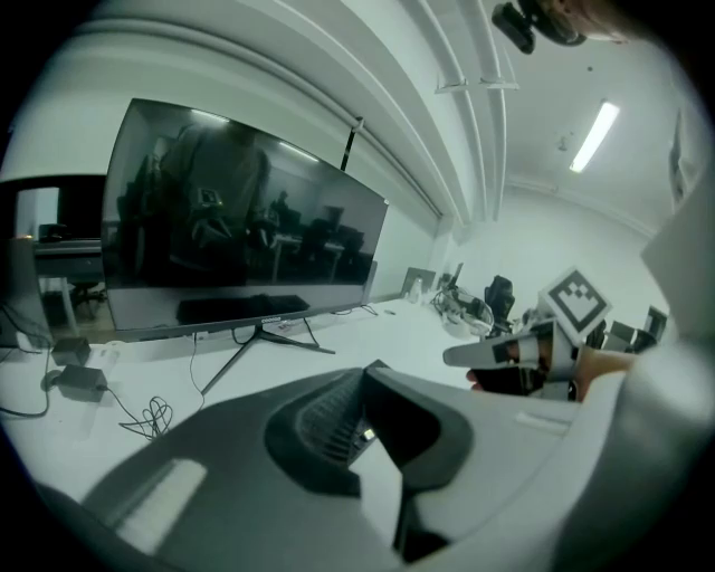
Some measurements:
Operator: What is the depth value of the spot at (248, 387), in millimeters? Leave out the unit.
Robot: 270
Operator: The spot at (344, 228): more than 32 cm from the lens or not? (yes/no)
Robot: yes
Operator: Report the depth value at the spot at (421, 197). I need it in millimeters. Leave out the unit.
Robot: 1666
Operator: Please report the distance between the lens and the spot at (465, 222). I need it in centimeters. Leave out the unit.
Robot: 270.6
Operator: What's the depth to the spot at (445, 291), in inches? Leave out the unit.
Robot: 48.2
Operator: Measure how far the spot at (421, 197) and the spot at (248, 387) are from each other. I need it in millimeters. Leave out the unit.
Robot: 2026
